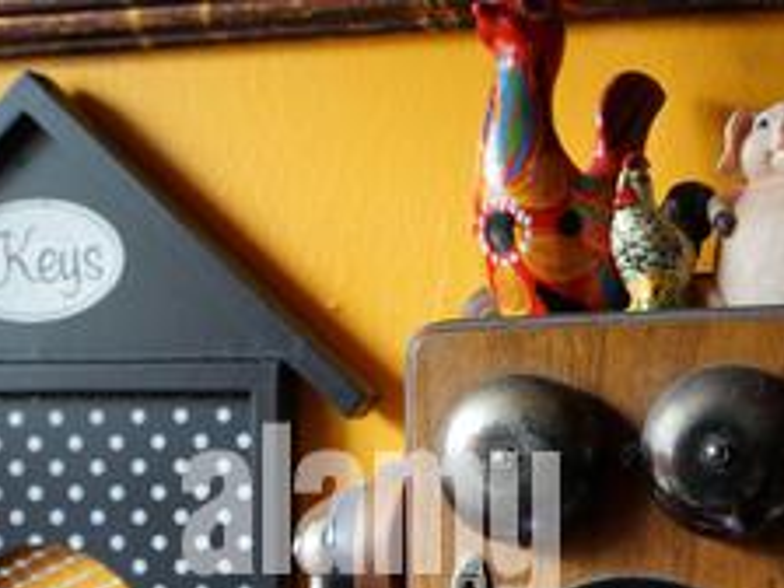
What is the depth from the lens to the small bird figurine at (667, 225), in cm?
88.0
